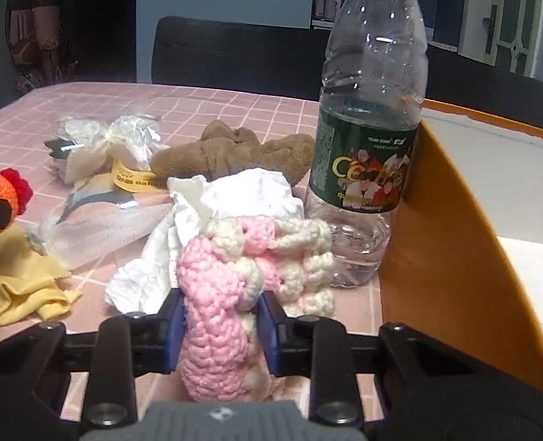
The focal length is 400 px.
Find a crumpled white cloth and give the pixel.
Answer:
(230,197)

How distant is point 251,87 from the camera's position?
692 mm

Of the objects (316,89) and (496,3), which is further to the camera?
(496,3)

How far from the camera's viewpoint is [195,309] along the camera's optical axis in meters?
0.14

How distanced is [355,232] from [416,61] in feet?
0.35

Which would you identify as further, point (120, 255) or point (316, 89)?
point (316, 89)

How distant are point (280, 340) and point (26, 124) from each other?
0.53 meters

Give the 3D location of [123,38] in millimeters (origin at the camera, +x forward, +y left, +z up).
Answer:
(3080, 1280, 1623)

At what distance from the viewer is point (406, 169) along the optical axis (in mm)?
226

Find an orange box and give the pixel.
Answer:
(494,218)

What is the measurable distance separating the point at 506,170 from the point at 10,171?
384mm

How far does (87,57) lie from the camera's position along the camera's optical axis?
2.69 meters

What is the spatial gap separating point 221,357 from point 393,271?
0.14m

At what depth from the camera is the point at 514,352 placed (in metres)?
0.09

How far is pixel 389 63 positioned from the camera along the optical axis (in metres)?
0.19

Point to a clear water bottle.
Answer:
(372, 86)

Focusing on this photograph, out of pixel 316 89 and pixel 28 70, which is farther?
pixel 28 70

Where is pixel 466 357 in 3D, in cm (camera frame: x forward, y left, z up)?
(8.3, -4.8, -3.3)

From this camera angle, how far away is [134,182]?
0.992 feet

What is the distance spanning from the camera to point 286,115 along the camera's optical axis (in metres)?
0.56
